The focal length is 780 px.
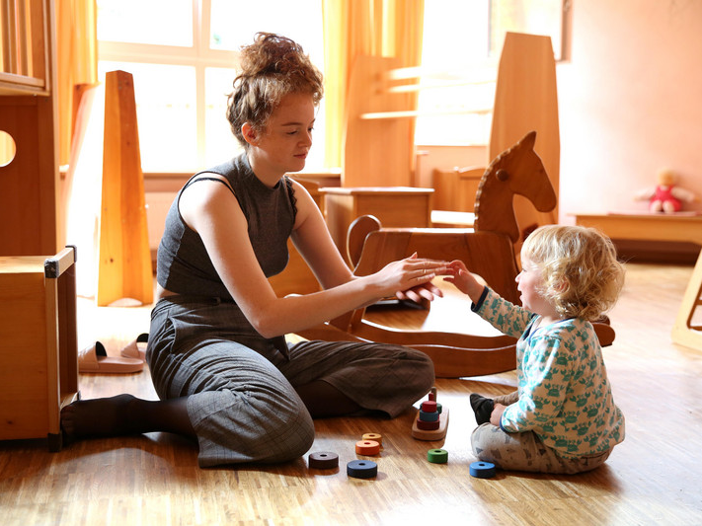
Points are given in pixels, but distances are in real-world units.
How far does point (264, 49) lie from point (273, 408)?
76cm

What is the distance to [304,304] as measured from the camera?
1566 mm

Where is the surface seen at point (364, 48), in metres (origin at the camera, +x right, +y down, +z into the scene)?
(0.09, -1.33, 4.82)

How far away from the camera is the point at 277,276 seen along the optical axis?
339 cm

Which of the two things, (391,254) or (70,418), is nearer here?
(70,418)

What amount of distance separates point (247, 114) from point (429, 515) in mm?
894

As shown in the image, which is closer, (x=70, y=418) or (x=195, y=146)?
(x=70, y=418)

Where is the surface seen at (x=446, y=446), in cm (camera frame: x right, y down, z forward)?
(20, 39, 166)

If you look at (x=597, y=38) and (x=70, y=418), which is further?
(x=597, y=38)

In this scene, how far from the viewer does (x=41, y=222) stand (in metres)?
2.53

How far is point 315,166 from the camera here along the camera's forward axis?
5.00 m

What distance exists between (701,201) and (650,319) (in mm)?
2375

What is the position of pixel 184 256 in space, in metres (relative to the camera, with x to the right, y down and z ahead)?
(-0.37, -0.02, 1.72)

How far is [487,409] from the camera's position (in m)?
1.68

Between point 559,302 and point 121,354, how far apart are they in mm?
1416

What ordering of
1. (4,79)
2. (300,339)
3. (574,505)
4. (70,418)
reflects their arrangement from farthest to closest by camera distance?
(300,339), (4,79), (70,418), (574,505)

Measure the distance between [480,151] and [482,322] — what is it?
2.36 m

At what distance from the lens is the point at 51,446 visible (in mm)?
1570

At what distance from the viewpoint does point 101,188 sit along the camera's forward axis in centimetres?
332

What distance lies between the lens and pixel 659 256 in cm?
530

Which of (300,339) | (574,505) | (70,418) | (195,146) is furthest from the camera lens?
(195,146)

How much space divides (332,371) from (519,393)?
49 centimetres

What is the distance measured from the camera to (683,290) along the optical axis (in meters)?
3.96
